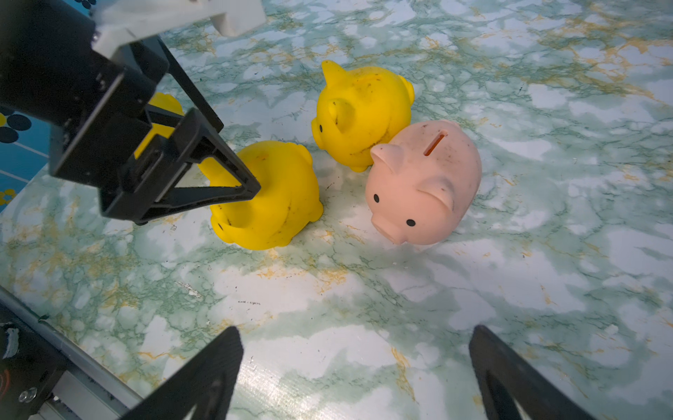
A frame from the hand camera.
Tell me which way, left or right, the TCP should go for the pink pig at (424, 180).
Right.
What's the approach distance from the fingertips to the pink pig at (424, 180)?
11.5 centimeters.
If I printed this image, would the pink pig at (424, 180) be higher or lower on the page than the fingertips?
Higher.
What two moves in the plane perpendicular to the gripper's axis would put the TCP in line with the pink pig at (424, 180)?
Right: 5.8 centimeters, then up: 2.1 centimeters.
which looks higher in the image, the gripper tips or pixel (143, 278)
Pixel (143, 278).
